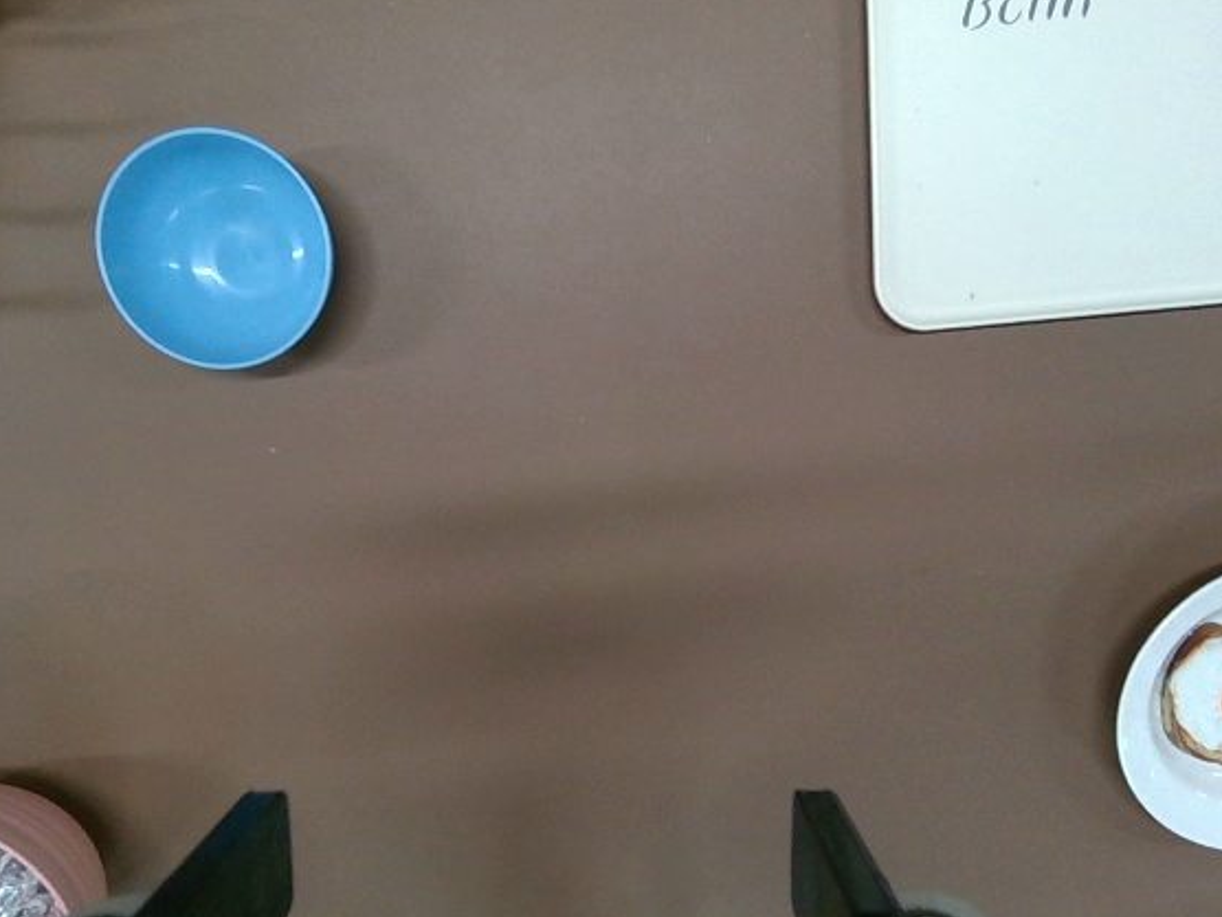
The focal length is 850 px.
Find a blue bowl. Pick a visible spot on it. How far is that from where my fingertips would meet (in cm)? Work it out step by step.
Where the fingertips would meet: at (544, 809), depth: about 16.4 cm
Blue bowl: at (212, 229), depth: about 51.8 cm
Forward = object depth - fingertip depth = 51.8 - 16.4 = 35.4 cm
Right of the fingertips: about -22.6 cm
Down from the fingertips: about -22.0 cm
Distance = sqrt(forward^2 + right^2 + down^2) = sqrt(35.4^2 + (-22.6)^2 + (-22.0)^2) = 47.4 cm
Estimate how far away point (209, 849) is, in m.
0.127
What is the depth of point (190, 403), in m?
0.556
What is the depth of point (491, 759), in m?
0.614
